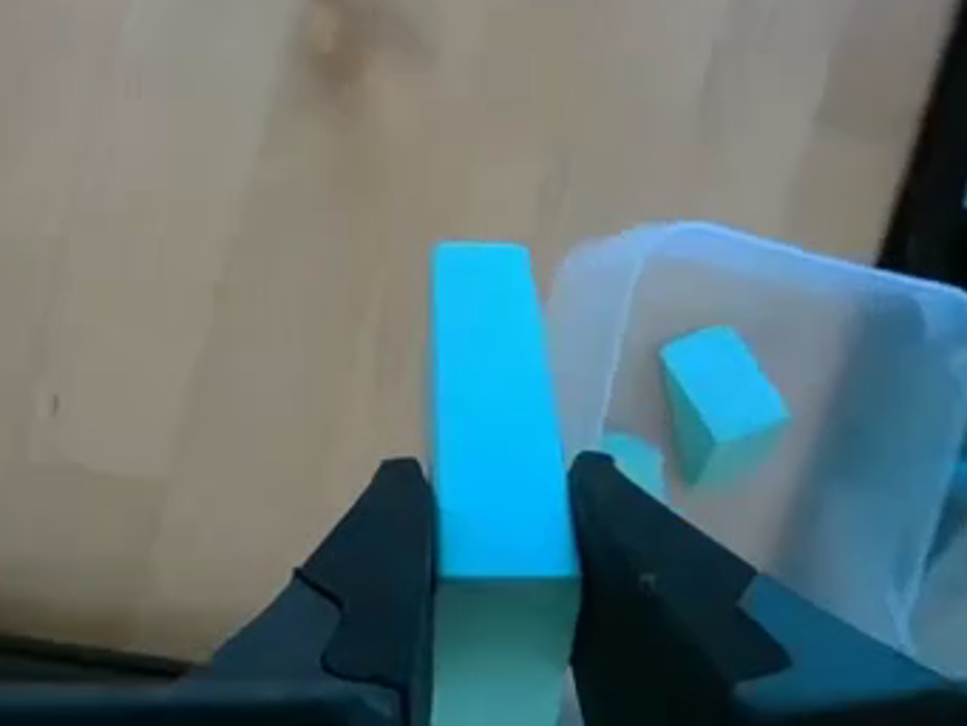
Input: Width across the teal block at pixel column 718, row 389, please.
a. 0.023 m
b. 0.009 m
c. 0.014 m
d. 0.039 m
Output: d
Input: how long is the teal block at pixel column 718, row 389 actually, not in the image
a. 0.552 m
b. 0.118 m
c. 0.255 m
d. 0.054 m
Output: d
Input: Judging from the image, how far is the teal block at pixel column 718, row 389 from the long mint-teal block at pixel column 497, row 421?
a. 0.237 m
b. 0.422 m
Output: a
